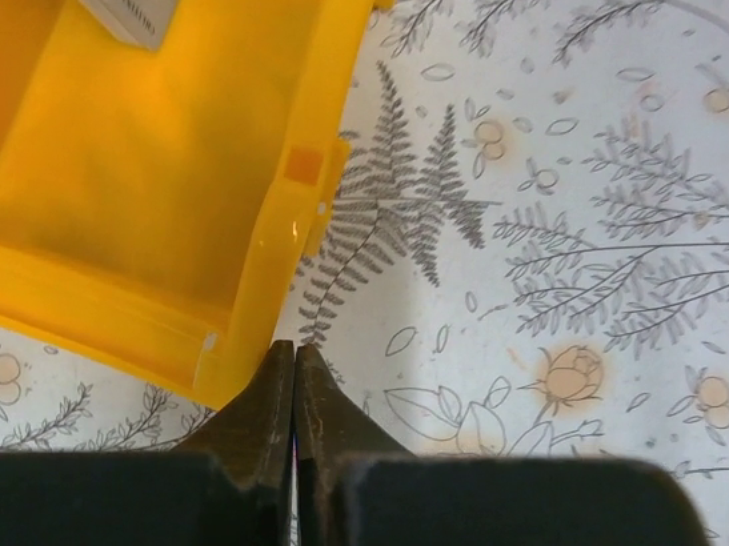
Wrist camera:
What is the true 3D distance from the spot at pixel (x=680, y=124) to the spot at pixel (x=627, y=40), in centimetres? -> Estimated: 3.4 centimetres.
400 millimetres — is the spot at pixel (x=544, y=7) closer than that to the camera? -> Yes.
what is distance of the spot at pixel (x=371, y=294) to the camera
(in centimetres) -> The depth is 18.9 centimetres.
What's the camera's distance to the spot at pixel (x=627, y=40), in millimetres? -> Its depth is about 209 millimetres.
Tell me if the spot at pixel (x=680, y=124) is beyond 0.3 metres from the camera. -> No.
